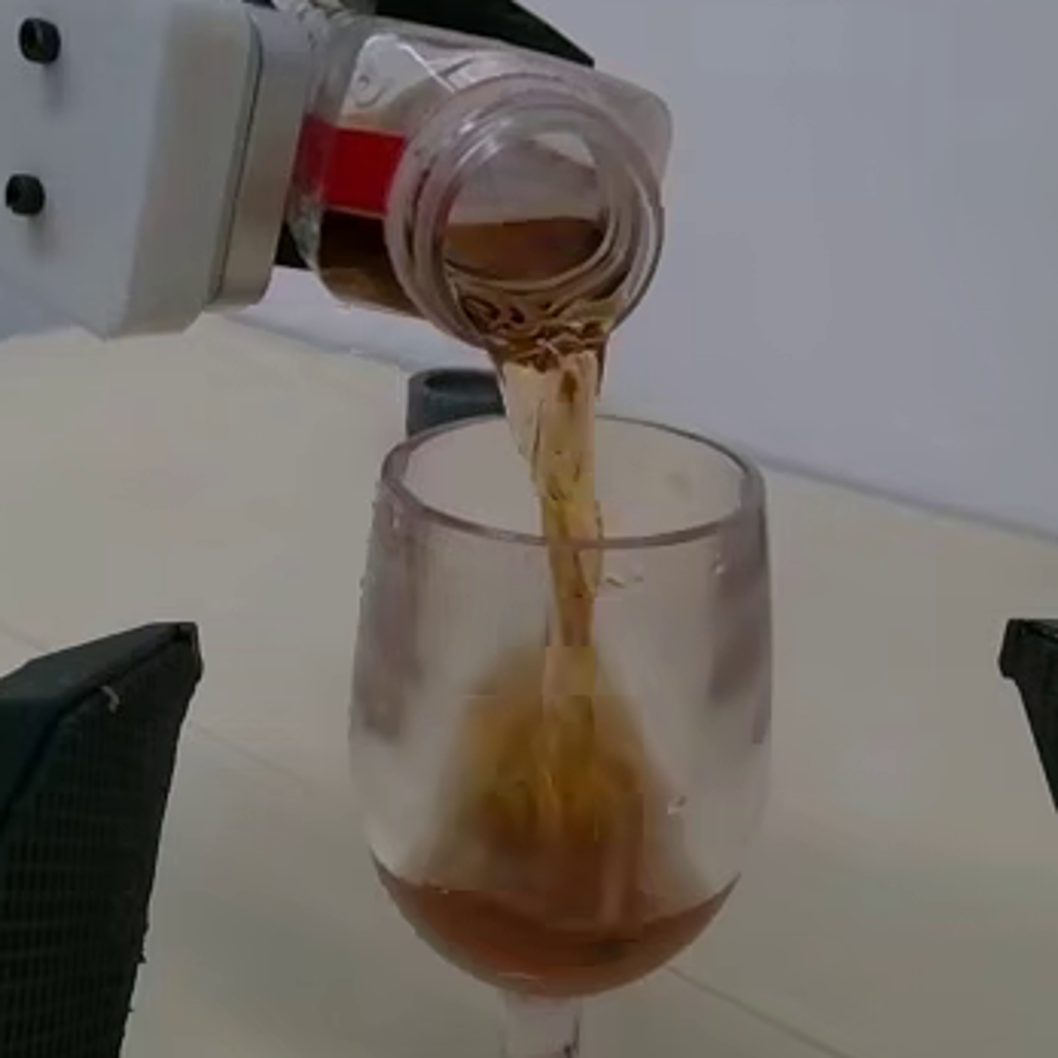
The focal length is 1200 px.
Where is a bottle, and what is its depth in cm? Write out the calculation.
Position in the image: (474, 175)
Opposite edges: (299, 154), (658, 238)
Apparent span = √((658 - 299)² + (238 - 154)²) = 369 px
Real span ≈ 4.9 cm
Depth = focal length × real span / apparent span = 1200 × 4.9 / 369 = 15.9 cm
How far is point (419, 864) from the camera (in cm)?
18.7
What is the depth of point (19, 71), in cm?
15.1
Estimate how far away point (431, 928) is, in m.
0.192
